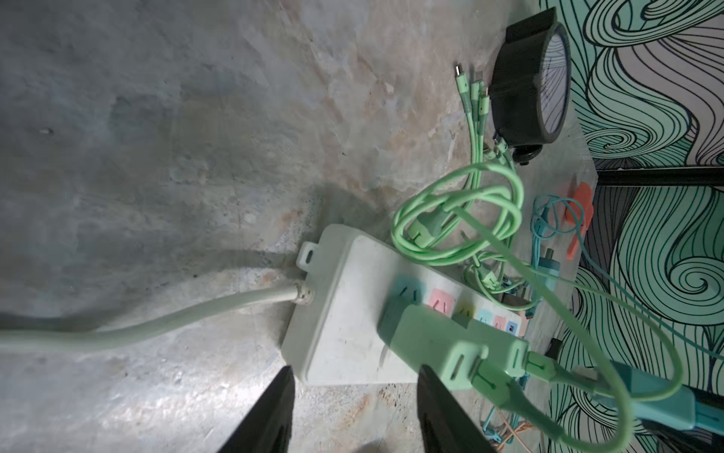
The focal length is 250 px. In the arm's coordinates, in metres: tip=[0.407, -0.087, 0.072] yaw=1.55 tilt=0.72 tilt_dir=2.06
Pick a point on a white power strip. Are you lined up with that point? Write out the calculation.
White power strip: pixel (335, 351)
Where the gripper would land if lowered straight down: (302, 333)
Gap right in the picture ≈ 0.015 m
Gap up in the picture ≈ -0.012 m
Picture right, in the arm's axes = (cos(yaw), sin(yaw)) = (cos(1.55), sin(1.55)) = (0.021, 1.000)
Picture up, in the arm's axes = (-sin(yaw), cos(yaw)) = (-1.000, 0.021)
Move = gap right × picture right + gap up × picture up = 0.015 × (0.021, 1.000) + (-0.012) × (-1.000, 0.021) = (0.012, 0.015) m
Target = tip + move = (0.407, -0.087) + (0.012, 0.015) = (0.419, -0.072) m
Distance to move = √(0.012² + 0.015²) = 0.019 m
Lined up (within 0.02 m)? 0.019 < 0.02, so yes
